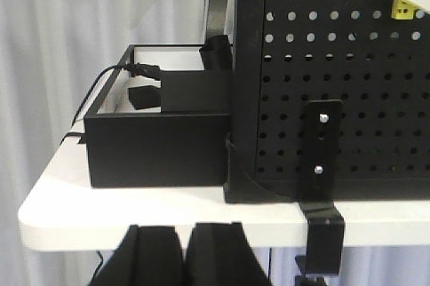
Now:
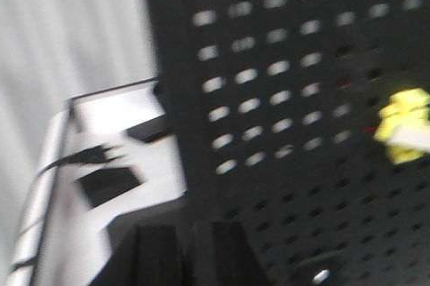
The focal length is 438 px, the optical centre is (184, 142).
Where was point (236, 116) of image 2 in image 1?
out of view
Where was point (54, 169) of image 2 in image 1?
[113, 70]
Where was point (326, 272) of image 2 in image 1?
[327, 117]
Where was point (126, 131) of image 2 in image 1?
hidden
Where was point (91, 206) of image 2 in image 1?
[136, 110]
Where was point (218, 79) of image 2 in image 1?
out of view
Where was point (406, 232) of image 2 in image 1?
[396, 96]
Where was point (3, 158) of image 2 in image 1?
[50, 115]
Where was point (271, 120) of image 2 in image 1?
out of view
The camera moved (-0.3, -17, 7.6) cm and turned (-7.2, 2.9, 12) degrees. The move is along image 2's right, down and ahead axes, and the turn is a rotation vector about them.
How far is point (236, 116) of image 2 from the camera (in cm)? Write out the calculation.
Match in image 1: out of view, so can't triangulate
Estimated depth ≈ 22.3 cm
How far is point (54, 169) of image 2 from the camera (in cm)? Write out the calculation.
Match in image 1: (113, 70)
Lens distortion: small
Corrected for the turn = (113, 70) rotated by (7.2, -2.9, -12) degrees = (68, 31)
Shift in y = 31 − 169 = -138 px
Pixels from centre = 31 − 142 = -111 px
Depth = (focal length × move down − pixels from centre × move ahead) / shift = (438 × (-17) − (-111) × 7.6) / (-138) = (-7446 − (-843.6)) / (-138) = -6602.4 / (-138) = 47.8 cm
